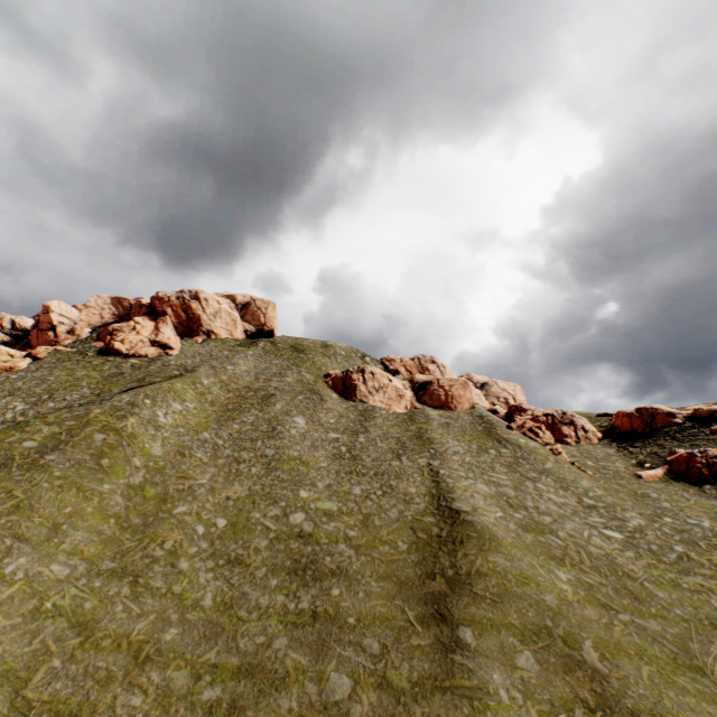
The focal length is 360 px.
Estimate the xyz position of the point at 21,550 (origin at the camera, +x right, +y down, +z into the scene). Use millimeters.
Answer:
(-19060, 10878, 20297)

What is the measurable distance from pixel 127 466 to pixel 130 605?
43.3 ft

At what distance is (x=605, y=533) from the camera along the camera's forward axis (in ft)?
92.8

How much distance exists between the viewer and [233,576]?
22328 millimetres

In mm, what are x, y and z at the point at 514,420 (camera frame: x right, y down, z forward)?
(23500, 9349, 53906)

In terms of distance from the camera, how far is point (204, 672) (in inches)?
653

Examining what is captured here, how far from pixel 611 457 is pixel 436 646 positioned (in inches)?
1557

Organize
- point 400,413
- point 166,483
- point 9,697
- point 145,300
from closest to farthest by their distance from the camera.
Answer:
point 9,697 < point 166,483 < point 400,413 < point 145,300

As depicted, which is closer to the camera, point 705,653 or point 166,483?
point 705,653

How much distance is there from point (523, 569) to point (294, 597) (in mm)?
13944

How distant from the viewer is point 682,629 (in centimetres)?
1930

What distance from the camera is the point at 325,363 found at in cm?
7288

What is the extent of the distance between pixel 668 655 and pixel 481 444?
2522 centimetres

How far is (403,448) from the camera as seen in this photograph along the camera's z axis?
132ft

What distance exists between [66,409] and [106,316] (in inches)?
1848

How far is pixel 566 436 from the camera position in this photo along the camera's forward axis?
50.2 metres

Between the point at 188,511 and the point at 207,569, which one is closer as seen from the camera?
the point at 207,569

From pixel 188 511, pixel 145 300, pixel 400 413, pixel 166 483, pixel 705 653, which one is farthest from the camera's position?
pixel 145 300

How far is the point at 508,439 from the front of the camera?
4381 cm

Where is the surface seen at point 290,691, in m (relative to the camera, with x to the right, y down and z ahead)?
(-2.96, 14.54, 15.64)

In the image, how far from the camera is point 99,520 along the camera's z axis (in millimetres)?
24453

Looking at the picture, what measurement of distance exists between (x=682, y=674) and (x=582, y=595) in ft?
15.9

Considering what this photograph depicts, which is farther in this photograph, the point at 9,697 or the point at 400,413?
the point at 400,413
